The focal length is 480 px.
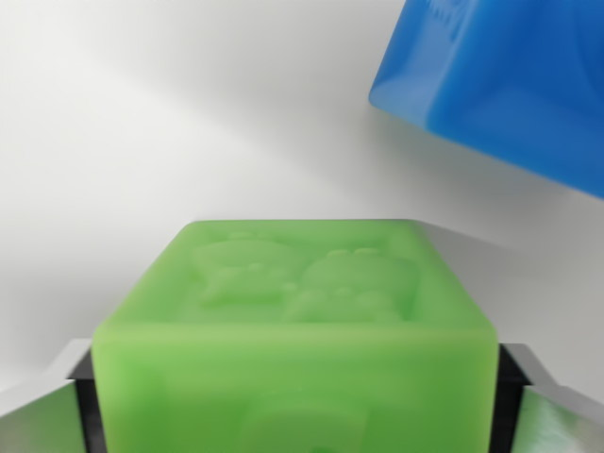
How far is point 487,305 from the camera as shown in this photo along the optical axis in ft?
0.384

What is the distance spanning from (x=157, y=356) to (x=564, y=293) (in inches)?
3.75

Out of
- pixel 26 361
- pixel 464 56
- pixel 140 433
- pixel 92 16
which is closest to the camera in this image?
pixel 464 56

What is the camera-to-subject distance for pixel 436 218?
11.1 cm

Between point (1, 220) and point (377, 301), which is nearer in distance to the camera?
point (377, 301)

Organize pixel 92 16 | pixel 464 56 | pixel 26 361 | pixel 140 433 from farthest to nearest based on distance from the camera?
1. pixel 26 361
2. pixel 92 16
3. pixel 140 433
4. pixel 464 56

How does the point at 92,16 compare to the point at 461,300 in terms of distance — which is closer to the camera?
the point at 461,300

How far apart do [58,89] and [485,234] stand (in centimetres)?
10.0

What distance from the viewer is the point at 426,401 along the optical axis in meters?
0.073

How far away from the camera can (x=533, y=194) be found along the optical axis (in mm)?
109

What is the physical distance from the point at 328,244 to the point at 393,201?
1.9cm

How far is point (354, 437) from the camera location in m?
0.074

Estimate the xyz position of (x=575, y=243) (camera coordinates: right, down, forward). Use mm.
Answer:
(62, 4, 112)

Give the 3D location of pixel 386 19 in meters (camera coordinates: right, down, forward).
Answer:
(0.016, -0.043, 0.099)

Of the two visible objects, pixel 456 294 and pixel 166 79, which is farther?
pixel 166 79

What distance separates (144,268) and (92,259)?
0.040ft

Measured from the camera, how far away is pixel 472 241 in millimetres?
112

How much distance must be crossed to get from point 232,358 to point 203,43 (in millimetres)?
66

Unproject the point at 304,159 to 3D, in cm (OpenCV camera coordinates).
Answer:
(-0.1, -1.5, 10.7)

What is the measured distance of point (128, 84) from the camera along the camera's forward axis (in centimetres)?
10.3

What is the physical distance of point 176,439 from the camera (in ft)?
0.247

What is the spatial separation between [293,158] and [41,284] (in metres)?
0.068

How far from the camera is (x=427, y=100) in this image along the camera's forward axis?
57mm
